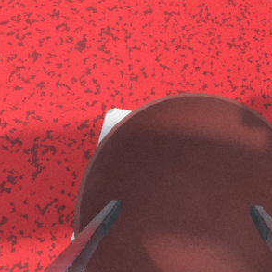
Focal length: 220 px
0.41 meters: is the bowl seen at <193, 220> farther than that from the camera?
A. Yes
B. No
B.
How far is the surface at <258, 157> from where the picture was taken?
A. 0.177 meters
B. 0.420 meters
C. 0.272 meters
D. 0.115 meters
A.
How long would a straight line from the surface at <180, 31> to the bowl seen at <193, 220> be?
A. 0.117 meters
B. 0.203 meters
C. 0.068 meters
B.
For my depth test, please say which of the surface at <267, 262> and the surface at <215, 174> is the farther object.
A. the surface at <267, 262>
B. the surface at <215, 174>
B.
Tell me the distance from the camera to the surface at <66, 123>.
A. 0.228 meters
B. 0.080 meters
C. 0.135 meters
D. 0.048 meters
A.
